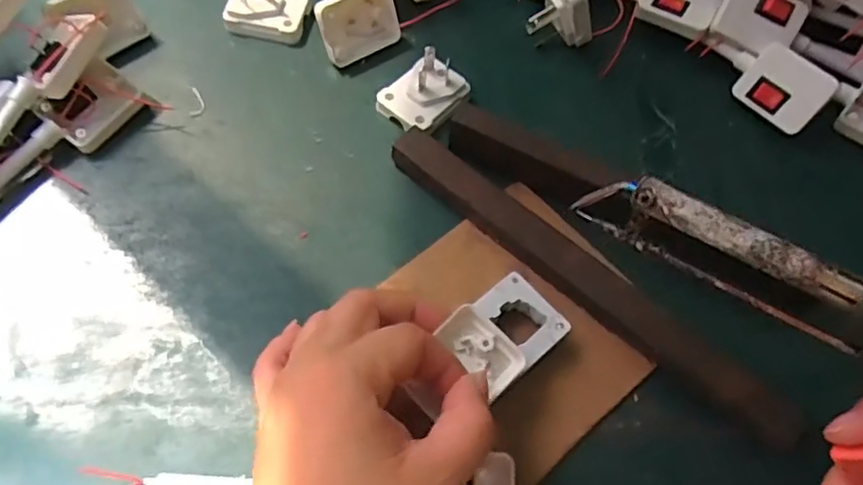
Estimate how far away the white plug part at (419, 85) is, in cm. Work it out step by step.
Opposite edges: (389, 118), (448, 60)
Physical span ≈ 4.7 cm
Apparent span = √((448 - 389)² + (118 - 60)²) = 83 px
Focal length ≈ 630 px
Distance = focal length × physical span / apparent span = 630 × 4.7 / 83 = 35.7 cm
